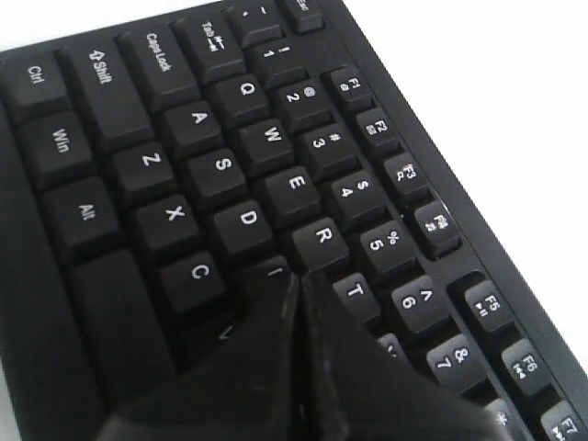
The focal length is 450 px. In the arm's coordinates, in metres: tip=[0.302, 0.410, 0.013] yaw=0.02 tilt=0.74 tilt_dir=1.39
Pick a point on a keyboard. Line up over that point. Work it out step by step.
Keyboard: pixel (193, 151)
Spot straight below the gripper: (295, 331)
Gap right in the picture ≈ -0.033 m
Gap up in the picture ≈ 0.054 m
Picture right, in the arm's axes = (cos(yaw), sin(yaw)) = (cos(0.02), sin(0.02)) = (1.000, 0.020)
Picture up, in the arm's axes = (-sin(yaw), cos(yaw)) = (-0.020, 1.000)
Move = gap right × picture right + gap up × picture up = -0.033 × (1.000, 0.020) + 0.054 × (-0.020, 1.000) = (-0.034, 0.053) m
New position = tip + move = (0.302, 0.410) + (-0.034, 0.053) = (0.268, 0.463) m
Length of the move = √((-0.034)² + 0.053²) = 0.063 m
Lined up already (within 0.02 m)? 0.063 ≥ 0.02, so no
